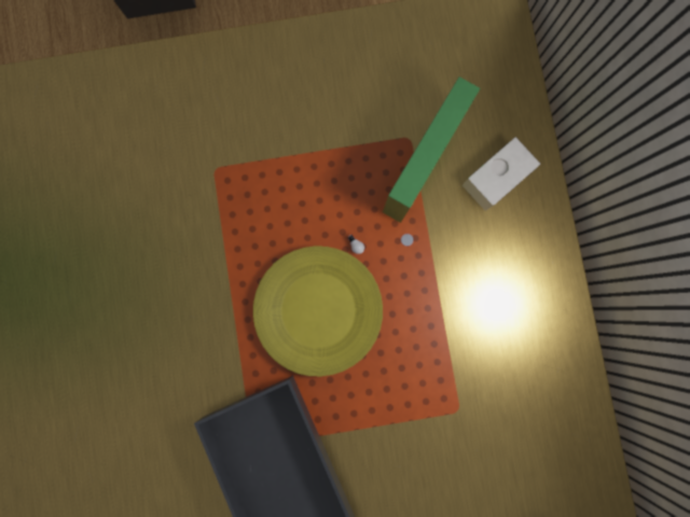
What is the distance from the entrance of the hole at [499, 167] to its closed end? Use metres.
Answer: 0.01 meters
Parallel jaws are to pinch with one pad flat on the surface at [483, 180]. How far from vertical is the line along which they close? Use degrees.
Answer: 0 degrees
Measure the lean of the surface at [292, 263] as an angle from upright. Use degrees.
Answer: 68 degrees
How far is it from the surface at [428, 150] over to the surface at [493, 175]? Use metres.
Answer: 0.16 meters
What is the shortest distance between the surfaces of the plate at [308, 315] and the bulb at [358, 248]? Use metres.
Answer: 0.01 meters
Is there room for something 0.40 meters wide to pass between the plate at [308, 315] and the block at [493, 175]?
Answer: no
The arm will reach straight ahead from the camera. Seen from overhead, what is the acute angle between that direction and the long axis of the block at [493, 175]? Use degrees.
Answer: 50 degrees
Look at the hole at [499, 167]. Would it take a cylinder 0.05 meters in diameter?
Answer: no
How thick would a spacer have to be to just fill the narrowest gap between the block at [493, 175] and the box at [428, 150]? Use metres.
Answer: 0.06 meters
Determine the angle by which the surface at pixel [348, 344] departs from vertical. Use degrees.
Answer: 70 degrees
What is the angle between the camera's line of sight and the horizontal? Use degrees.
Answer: 84 degrees
